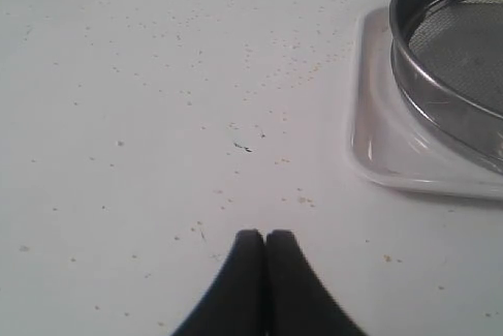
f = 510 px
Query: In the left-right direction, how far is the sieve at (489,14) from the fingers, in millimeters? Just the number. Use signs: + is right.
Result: 178
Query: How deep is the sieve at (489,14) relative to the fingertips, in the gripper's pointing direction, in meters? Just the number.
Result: 0.303
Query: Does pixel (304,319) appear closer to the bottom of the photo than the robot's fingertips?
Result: yes
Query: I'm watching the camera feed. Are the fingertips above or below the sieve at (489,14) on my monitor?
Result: below
